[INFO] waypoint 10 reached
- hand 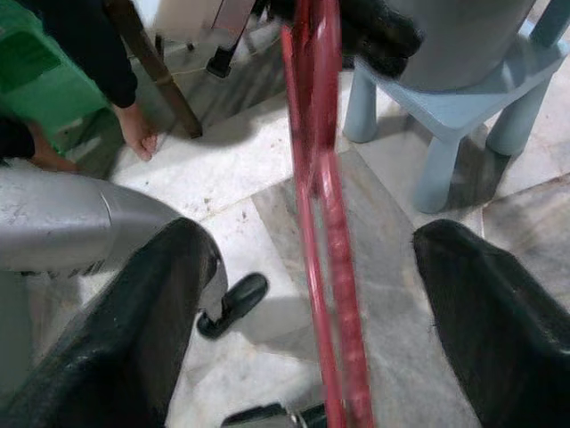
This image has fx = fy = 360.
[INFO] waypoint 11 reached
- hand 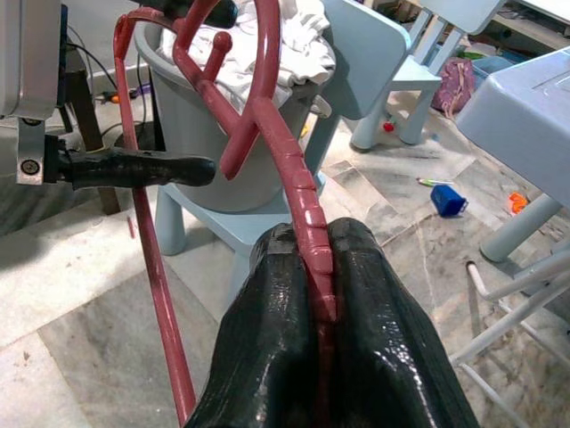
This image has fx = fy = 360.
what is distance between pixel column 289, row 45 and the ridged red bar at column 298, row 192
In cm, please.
54.0 cm
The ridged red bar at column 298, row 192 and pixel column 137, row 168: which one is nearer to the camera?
The ridged red bar at column 298, row 192
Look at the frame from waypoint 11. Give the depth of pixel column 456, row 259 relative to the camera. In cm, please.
117.8 cm
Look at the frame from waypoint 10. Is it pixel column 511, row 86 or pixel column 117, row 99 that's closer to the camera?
Pixel column 511, row 86
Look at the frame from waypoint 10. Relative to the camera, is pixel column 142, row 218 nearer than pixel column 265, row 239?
Yes
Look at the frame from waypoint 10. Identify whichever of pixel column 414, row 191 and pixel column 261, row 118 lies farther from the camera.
Pixel column 261, row 118
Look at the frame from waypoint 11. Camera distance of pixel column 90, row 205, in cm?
104.1 cm
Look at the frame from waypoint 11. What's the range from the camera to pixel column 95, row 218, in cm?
102.1 cm
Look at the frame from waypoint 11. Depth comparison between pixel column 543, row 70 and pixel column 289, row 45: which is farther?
Pixel column 289, row 45
